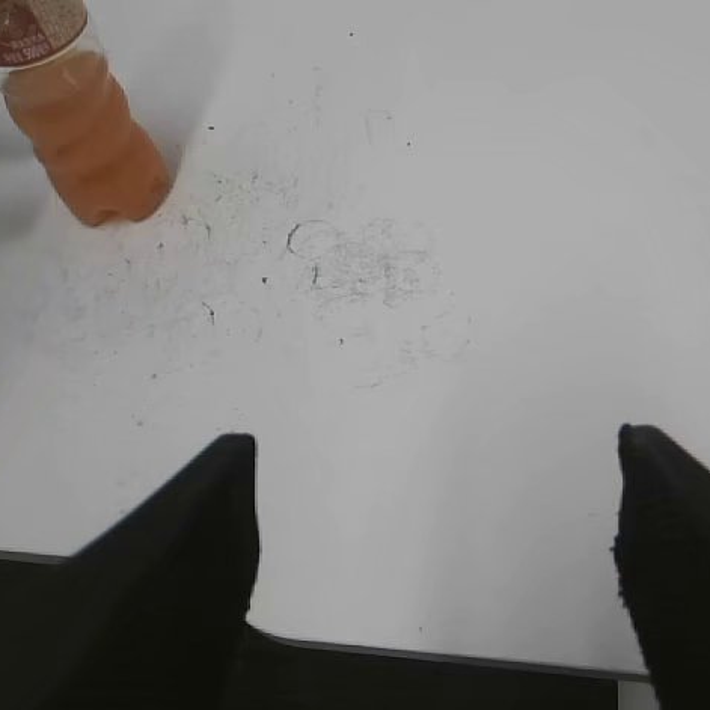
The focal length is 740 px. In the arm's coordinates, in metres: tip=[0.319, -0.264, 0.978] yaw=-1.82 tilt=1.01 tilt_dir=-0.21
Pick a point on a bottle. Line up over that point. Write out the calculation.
Bottle: at (82, 127)
Where the gripper would land: (467, 689)
Offset right in the image ≈ -0.184 m
Offset up in the image ≈ 0.251 m
Image right, in the arm's axes = (cos(yaw), sin(yaw)) = (cos(-1.82), sin(-1.82)) = (-0.247, -0.969)
Image up, in the arm's axes = (-sin(yaw), cos(yaw)) = (0.969, -0.247)
Move = offset right × image right + offset up × image up = -0.184 × (-0.247, -0.969) + 0.251 × (0.969, -0.247) = (0.289, 0.116) m
Target = tip + move = (0.319, -0.264) + (0.289, 0.116) = (0.608, -0.148) m
Distance to move = √(0.289² + 0.116²) = 0.311 m
Lined up already (within 0.02 m)? 0.311 ≥ 0.02, so no
